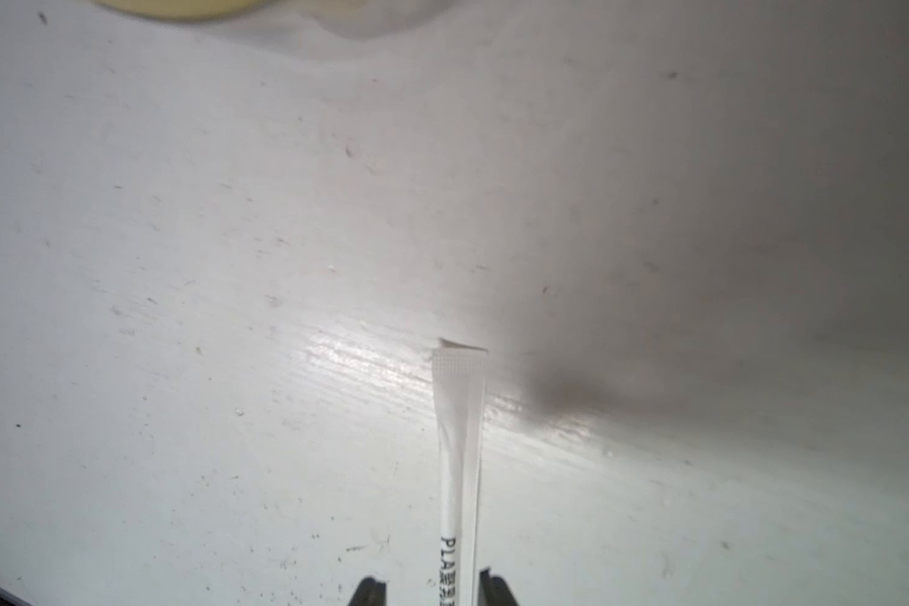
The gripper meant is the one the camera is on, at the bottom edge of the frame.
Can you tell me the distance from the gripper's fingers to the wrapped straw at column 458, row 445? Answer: About 4.2 cm from the wrapped straw at column 458, row 445.
